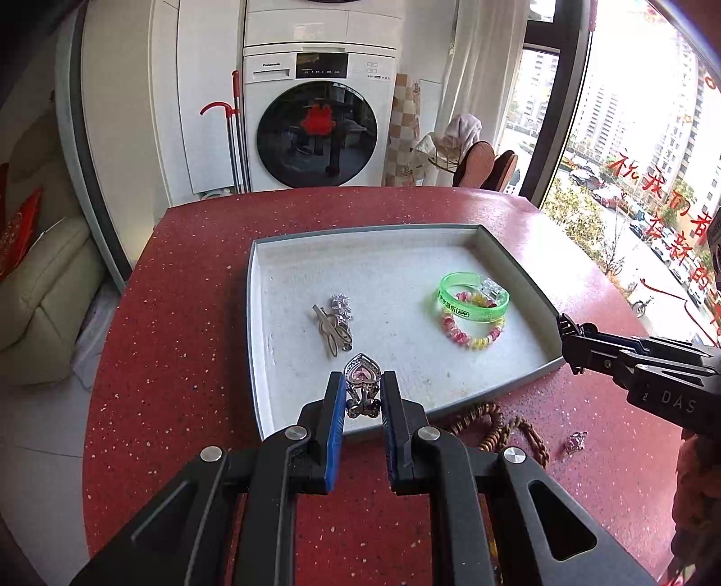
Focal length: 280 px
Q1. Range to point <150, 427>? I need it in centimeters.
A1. 16.4 centimeters or so.

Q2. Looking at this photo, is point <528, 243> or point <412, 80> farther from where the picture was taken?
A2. Point <412, 80> is further away.

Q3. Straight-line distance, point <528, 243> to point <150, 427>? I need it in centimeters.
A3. 55.3 centimeters

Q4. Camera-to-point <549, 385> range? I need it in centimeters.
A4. Looks like 22.4 centimeters.

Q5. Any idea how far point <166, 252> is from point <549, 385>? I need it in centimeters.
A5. That's roughly 48.9 centimeters.

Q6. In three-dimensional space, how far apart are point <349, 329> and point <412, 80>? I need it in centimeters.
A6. Roughly 125.1 centimeters.

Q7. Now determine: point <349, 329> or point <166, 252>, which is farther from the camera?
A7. Farther: point <166, 252>

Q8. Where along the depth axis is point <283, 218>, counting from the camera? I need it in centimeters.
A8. Roughly 37.4 centimeters.

